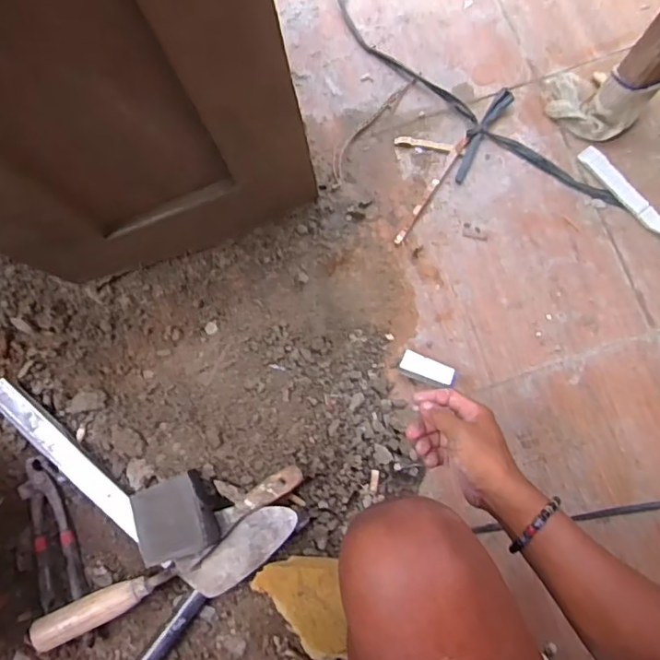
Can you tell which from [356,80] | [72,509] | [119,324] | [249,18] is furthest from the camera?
[356,80]

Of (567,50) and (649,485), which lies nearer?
(649,485)

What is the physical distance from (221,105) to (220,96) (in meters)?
0.02

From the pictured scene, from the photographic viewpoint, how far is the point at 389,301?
2.499 ft

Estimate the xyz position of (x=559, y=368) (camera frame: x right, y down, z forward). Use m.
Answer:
(0.298, 0.050, 0.724)

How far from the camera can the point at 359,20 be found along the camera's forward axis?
84.3cm

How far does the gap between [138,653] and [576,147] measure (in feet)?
2.81

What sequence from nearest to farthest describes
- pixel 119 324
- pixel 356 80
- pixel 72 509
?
pixel 72 509
pixel 119 324
pixel 356 80

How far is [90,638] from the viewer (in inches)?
24.81

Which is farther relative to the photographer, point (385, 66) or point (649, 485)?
point (385, 66)

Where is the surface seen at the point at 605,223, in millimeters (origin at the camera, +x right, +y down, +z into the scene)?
(373, -144, 756)

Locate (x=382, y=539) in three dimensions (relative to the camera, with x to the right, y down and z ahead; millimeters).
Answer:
(36, 145, 385)

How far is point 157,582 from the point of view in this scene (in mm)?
614

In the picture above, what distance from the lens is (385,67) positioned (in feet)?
2.71

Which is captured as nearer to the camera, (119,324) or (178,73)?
(178,73)

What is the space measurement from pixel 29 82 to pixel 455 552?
0.47 meters

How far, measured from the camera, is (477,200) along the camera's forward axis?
77.9 cm

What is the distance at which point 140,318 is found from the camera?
29.80 inches

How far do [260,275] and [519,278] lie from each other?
353 millimetres

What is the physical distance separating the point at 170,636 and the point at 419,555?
40.6cm

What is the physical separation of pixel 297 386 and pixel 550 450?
1.081 feet

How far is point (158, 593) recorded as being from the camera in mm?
650

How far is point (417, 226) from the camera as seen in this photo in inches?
30.61
